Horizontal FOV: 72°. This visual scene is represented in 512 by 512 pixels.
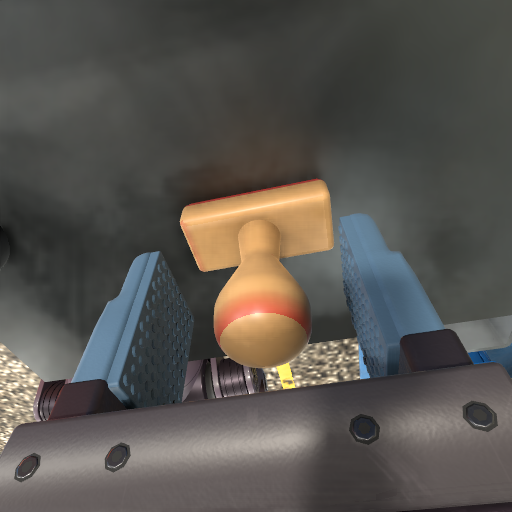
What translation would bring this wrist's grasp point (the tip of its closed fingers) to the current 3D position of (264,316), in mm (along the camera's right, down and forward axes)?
(1, 10, -34)

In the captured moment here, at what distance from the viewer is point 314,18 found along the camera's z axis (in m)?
0.113

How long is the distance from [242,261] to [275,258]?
0.012 meters

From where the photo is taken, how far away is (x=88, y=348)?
0.093 meters

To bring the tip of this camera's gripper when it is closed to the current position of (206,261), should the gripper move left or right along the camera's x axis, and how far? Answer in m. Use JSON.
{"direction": "left", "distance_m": 0.023}

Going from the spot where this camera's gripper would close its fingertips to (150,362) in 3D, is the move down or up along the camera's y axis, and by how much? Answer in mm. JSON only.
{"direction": "down", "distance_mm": 24}

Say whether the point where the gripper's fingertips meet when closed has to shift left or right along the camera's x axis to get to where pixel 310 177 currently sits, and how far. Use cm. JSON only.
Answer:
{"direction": "right", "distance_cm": 2.2}

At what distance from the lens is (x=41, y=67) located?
0.395 feet

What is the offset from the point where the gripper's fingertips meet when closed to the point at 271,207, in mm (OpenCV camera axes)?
(5, -26, 7)

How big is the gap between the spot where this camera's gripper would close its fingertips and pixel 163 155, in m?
0.061

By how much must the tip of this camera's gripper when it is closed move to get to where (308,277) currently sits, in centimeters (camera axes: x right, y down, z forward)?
(2.7, 0.5, 5.4)

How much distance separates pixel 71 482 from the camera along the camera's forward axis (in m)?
0.060

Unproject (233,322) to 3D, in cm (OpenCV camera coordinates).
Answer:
(-0.6, 1.9, 9.9)

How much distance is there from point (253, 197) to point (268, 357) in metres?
0.069

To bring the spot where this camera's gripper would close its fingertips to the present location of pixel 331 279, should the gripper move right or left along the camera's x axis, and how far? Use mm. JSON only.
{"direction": "right", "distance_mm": 39}

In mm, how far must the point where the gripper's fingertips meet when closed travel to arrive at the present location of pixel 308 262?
54

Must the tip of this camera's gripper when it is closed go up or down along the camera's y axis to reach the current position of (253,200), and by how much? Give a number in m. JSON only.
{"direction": "up", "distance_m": 0.029}

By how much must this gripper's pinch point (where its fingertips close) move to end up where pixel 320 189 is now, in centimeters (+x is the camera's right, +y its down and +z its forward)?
(2.4, -3.3, 0.6)

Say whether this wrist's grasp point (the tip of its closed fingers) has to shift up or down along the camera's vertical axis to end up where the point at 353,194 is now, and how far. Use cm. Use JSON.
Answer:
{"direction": "up", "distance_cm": 3.4}

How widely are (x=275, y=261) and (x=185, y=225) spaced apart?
0.044 metres
